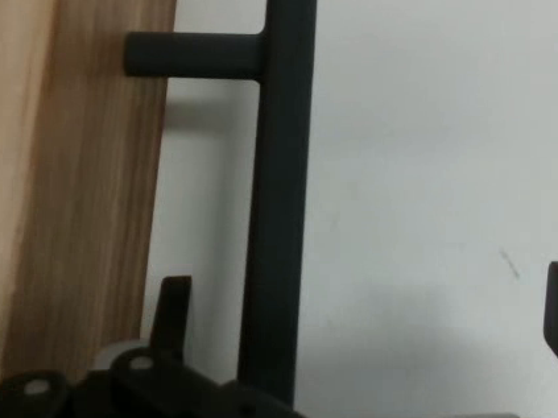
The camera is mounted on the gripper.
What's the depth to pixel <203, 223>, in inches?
Its depth is about 10.6 in.
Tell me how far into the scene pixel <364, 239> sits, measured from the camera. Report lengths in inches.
That's 10.3 in.
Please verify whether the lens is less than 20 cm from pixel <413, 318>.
nope
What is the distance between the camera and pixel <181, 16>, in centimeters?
About 29.4 cm.
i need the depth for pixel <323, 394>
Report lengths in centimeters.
24.8 cm.
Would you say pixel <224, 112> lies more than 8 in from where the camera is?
yep
